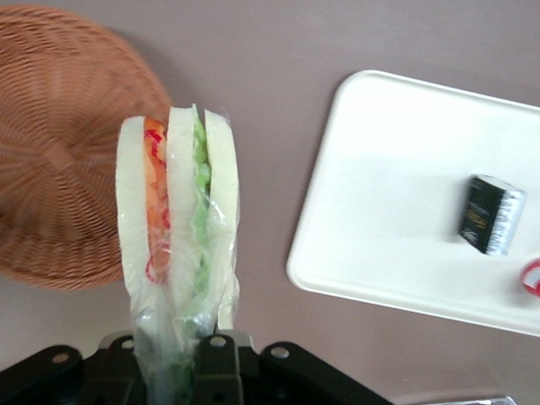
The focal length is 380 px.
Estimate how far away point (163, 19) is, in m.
0.391
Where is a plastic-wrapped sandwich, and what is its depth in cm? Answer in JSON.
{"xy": [177, 172], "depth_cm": 13.4}
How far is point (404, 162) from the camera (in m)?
0.428
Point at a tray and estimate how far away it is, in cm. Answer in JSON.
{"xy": [405, 142], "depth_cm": 42.1}
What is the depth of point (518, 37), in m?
0.387
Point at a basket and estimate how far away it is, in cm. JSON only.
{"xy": [26, 90], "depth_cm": 40.5}
